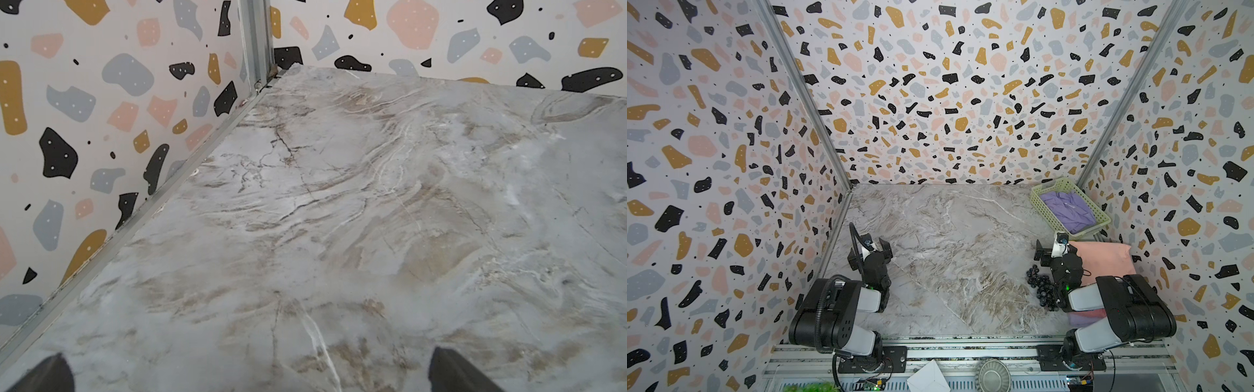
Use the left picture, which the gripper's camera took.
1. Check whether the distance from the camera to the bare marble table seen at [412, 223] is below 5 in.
no
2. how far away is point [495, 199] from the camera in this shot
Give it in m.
roughly 0.304 m
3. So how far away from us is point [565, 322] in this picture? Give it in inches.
roughly 9.2 in
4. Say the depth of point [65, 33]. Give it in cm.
roughly 25.1 cm
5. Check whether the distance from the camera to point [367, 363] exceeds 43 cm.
no
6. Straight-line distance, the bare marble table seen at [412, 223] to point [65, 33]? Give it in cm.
roughly 30.3 cm
